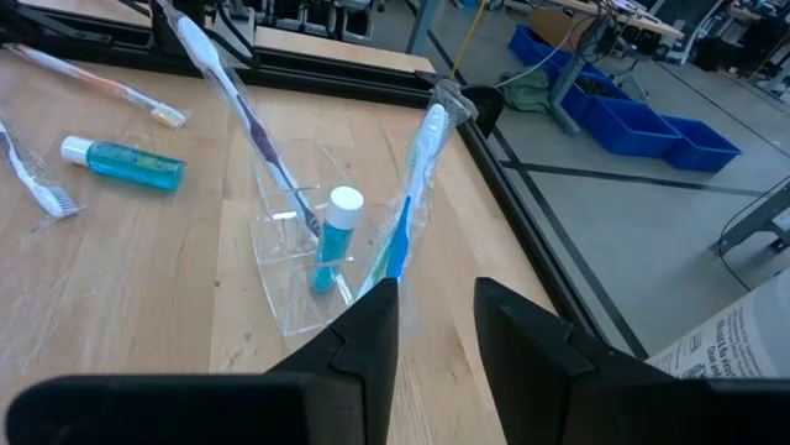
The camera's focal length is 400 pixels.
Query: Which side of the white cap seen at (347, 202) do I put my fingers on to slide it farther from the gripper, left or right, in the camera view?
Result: right
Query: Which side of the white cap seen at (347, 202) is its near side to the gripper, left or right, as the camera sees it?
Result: right
